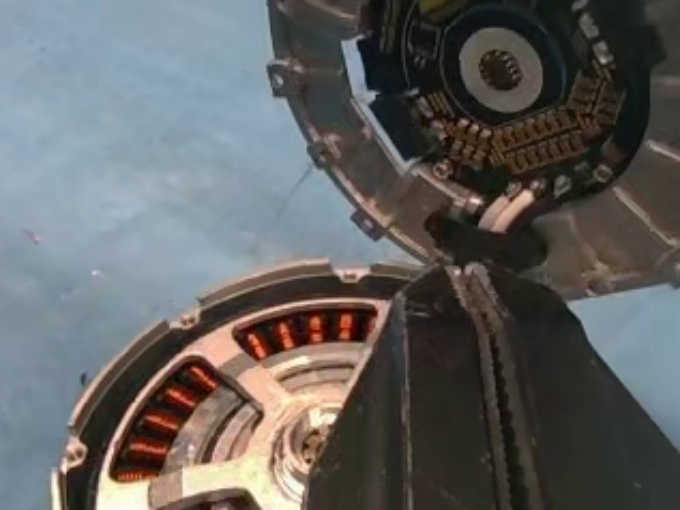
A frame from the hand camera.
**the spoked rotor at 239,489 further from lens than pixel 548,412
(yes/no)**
yes

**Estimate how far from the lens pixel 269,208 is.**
~244mm

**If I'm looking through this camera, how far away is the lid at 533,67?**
~135mm

